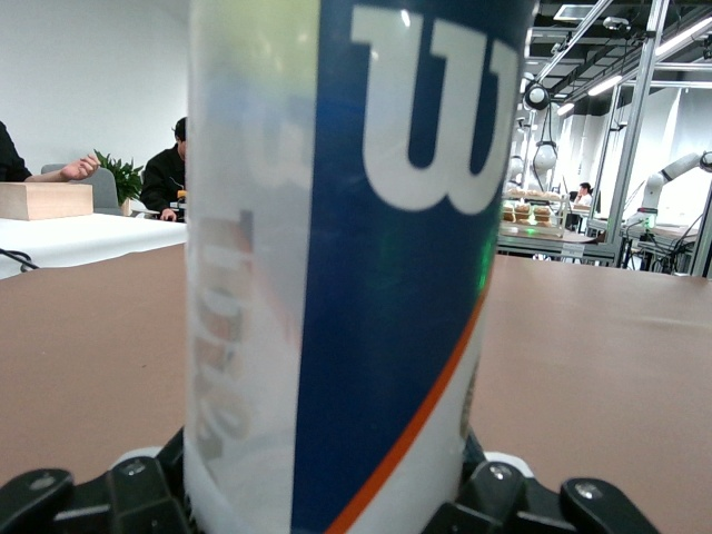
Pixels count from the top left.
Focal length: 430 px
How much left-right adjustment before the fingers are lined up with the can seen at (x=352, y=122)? 0.9 cm right
